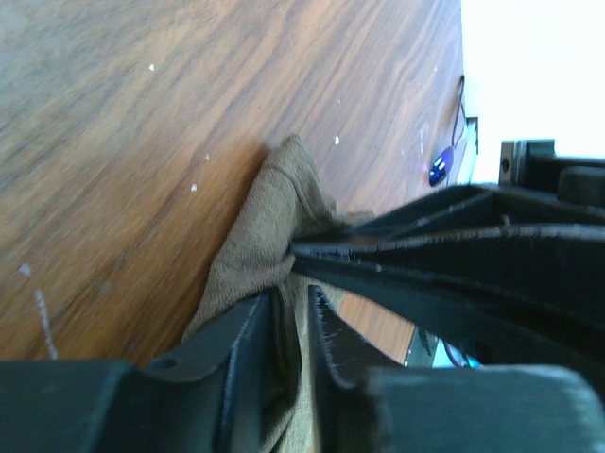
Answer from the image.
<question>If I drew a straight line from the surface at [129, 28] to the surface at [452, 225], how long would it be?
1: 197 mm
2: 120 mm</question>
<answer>2</answer>
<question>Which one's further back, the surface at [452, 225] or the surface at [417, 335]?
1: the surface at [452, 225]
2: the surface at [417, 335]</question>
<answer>2</answer>
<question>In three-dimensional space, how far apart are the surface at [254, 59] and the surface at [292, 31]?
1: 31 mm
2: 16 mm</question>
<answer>1</answer>
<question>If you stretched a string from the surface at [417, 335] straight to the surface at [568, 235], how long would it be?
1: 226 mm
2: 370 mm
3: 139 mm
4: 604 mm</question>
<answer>2</answer>
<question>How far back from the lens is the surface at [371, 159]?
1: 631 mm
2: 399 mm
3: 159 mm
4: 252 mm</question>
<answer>4</answer>
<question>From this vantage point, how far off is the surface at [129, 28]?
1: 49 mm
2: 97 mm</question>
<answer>2</answer>
